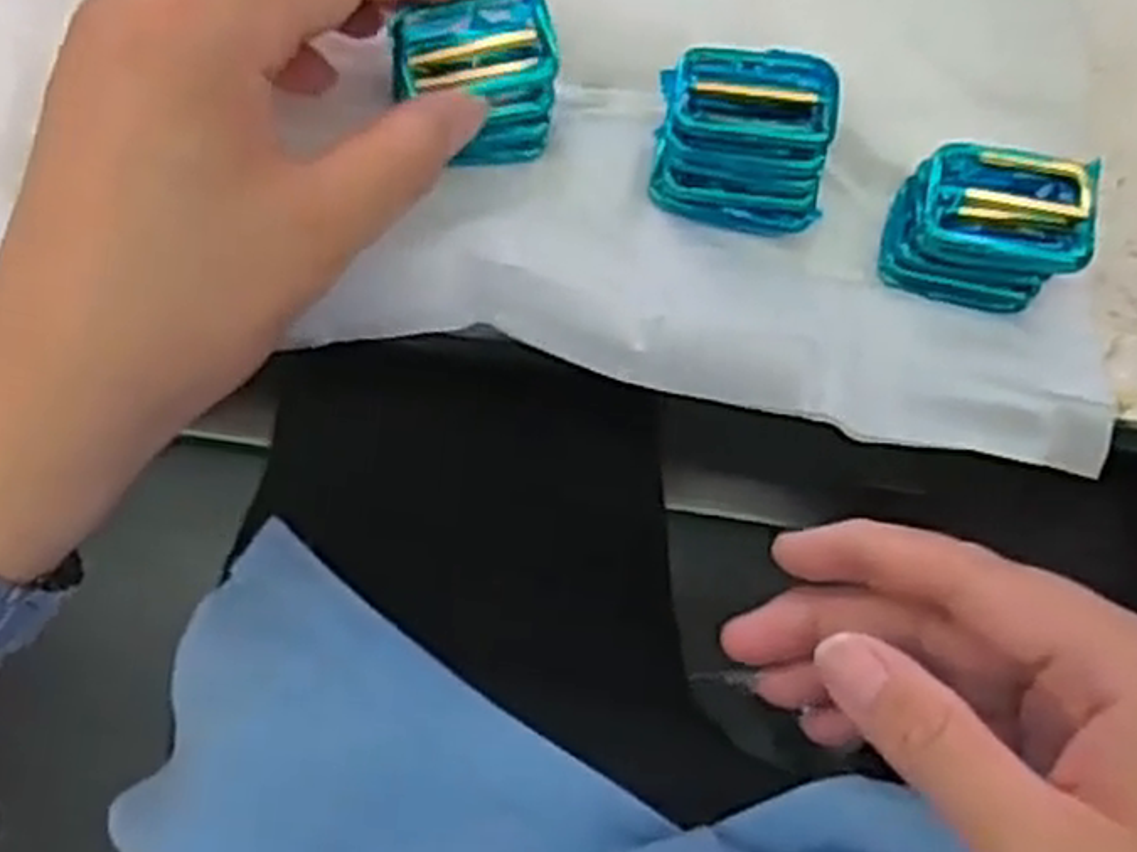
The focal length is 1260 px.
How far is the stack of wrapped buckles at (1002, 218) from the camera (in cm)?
34.5
